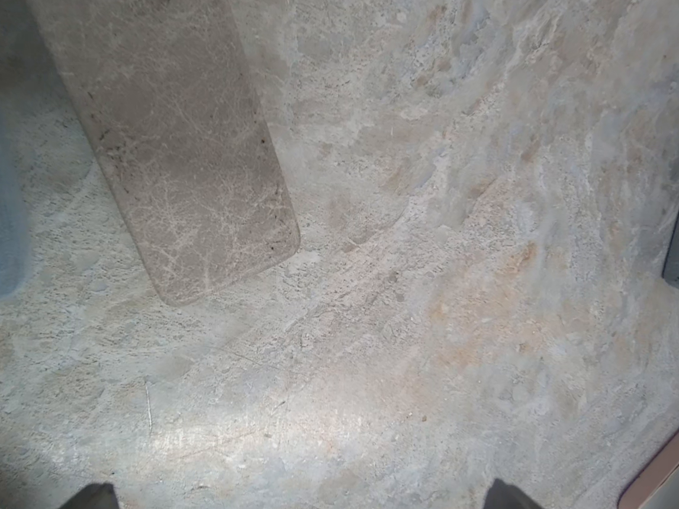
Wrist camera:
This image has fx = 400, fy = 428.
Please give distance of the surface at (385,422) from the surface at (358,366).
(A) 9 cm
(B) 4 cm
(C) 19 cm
B
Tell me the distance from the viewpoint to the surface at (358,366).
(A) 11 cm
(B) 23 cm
B
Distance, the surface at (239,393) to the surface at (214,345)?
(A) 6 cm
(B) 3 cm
B
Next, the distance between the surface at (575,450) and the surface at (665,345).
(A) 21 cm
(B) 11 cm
B
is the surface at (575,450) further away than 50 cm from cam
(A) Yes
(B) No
B
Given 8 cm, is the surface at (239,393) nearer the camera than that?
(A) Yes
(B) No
B
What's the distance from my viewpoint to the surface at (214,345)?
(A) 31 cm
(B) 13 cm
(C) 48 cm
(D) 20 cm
D
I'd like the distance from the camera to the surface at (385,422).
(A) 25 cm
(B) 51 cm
A
